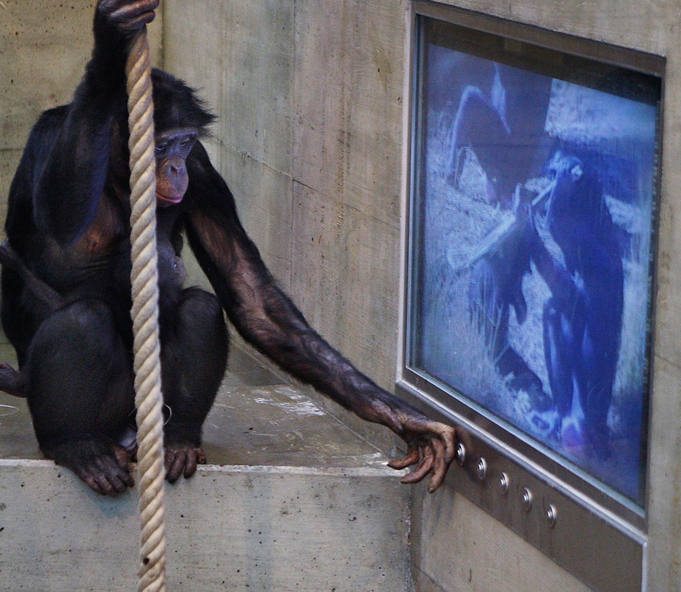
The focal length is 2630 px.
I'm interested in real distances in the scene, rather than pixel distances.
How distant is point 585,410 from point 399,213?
5.85 ft

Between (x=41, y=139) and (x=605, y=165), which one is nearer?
(x=605, y=165)

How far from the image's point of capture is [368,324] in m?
8.55

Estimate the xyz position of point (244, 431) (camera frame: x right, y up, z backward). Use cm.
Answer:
(-33, -47, -906)

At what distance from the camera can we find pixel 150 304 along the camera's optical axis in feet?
16.1

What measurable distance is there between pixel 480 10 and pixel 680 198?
5.06ft

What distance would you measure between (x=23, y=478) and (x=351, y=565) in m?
1.06

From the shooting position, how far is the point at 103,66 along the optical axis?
5.98m

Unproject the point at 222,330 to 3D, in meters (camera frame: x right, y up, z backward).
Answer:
(-0.36, -0.11, -8.14)

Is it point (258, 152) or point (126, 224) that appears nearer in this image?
point (126, 224)

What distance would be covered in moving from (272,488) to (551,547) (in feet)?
5.74

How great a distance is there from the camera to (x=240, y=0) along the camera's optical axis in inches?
435

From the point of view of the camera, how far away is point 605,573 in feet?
19.9

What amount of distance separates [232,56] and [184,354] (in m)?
3.52

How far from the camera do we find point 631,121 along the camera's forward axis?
5.77m

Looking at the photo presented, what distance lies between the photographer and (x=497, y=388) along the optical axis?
283 inches

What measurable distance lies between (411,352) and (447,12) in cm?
132

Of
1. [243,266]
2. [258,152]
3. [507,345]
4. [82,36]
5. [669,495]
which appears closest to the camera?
[669,495]

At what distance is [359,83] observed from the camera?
27.6 feet

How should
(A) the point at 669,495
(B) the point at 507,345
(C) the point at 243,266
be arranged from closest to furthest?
(A) the point at 669,495
(B) the point at 507,345
(C) the point at 243,266

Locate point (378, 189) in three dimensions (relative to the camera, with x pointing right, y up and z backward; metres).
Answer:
(0.12, 0.33, -8.25)

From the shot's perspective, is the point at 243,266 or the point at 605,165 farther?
the point at 243,266

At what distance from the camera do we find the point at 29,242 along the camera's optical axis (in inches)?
327
